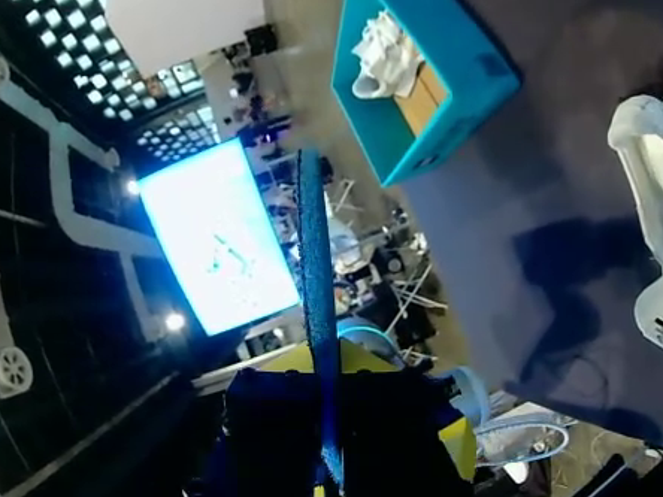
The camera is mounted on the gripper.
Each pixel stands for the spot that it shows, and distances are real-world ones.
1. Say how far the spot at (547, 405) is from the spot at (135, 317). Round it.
642 cm
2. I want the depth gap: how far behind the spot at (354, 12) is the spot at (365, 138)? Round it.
24 cm
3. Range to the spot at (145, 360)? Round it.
506 cm
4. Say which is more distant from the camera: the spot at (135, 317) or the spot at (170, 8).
the spot at (135, 317)
